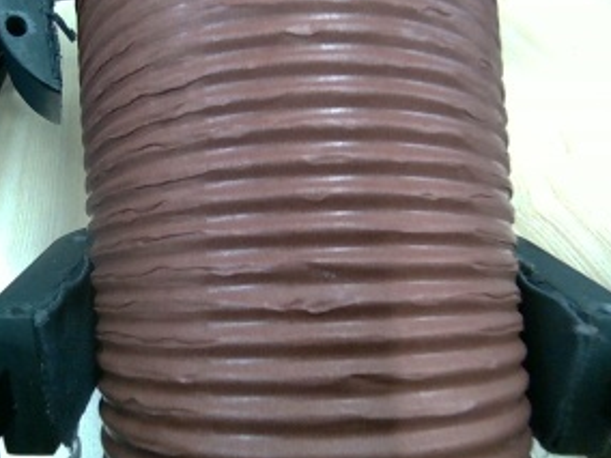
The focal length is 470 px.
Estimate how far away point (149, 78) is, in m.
0.065
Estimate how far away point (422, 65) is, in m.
0.061
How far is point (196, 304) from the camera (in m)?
0.059
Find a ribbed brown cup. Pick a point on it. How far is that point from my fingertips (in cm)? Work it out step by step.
Where the fingertips would meet: pixel (283, 254), depth: about 11.2 cm
Ribbed brown cup: pixel (300, 185), depth: about 5.7 cm
Forward = object depth - fingertip depth = 5.7 - 11.2 = -5.5 cm
Right of the fingertips: about -0.2 cm
Down from the fingertips: about -1.2 cm
Total distance = sqrt(forward^2 + right^2 + down^2) = sqrt((-5.5)^2 + (-0.2)^2 + (-1.2)^2) = 5.6 cm
